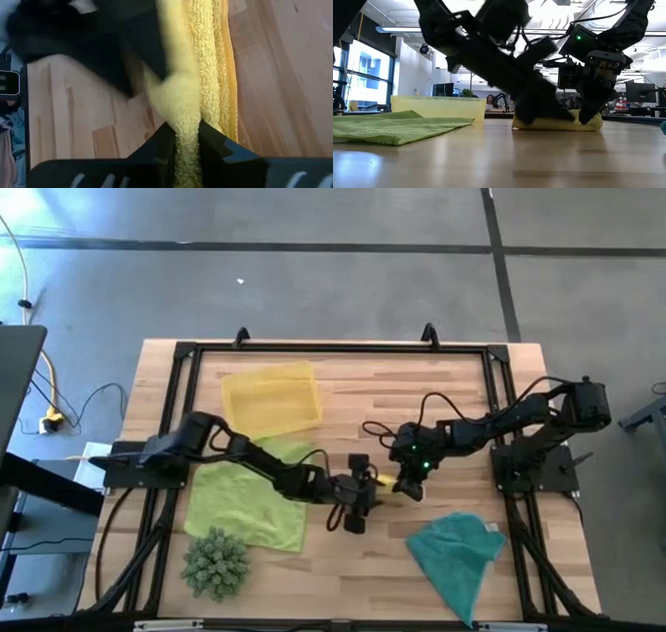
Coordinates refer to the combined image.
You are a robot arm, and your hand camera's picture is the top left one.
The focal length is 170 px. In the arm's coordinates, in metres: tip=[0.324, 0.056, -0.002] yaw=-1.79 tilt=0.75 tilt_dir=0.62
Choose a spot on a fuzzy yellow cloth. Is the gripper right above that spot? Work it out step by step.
Fuzzy yellow cloth: at (200, 78)
Spot straight below the gripper: (191, 122)
Error right in the image ≈ 0.014 m
Error up in the image ≈ 0.027 m
Image right, in the arm's axes = (cos(yaw), sin(yaw)) = (cos(-1.79), sin(-1.79)) = (-0.217, -0.976)
Image up, in the arm's axes = (-sin(yaw), cos(yaw)) = (0.976, -0.217)
Move = error right * image right + error up * image up = 0.014 * (-0.217, -0.976) + 0.027 * (0.976, -0.217) = (0.023, -0.020) m
Goal = tip + move = (0.324, 0.056) + (0.023, -0.020) = (0.347, 0.036) m
Length of the move = sqrt(0.023^2 + (-0.020)^2) = 0.030 m
Lined up (within 0.02 m)? 0.030 >= 0.02, so no
